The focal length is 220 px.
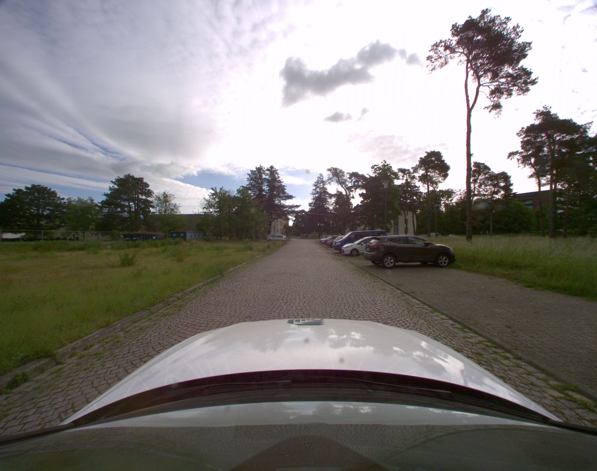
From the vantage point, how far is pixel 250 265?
11.7m

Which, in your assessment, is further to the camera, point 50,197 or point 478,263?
point 50,197

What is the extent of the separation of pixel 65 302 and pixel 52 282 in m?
3.09

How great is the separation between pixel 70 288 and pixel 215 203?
116ft

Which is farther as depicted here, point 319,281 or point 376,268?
point 376,268

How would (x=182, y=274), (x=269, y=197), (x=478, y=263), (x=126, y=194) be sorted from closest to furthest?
1. (x=182, y=274)
2. (x=478, y=263)
3. (x=269, y=197)
4. (x=126, y=194)

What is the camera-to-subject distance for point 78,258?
571 inches

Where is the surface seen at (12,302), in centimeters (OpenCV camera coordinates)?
(-629, 146, 484)

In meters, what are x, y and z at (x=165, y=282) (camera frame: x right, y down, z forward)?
(-4.08, 1.43, 6.68)

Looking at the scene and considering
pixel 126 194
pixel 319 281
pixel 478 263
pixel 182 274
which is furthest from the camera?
pixel 126 194

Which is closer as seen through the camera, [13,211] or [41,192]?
[13,211]

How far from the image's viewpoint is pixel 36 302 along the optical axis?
4.71 meters

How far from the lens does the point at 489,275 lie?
816cm

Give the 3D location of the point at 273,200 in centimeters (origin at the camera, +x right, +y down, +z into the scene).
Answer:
(-839, -965, 6534)

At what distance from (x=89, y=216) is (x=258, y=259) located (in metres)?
76.6

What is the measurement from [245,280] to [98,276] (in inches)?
218

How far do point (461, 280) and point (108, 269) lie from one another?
14.1 metres

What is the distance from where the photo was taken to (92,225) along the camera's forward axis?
6595 centimetres

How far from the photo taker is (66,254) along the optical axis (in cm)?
1617

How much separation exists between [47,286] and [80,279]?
1.16 m

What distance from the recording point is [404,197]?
244 ft

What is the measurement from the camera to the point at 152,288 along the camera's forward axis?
18.7 ft

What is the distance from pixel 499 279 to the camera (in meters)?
7.59
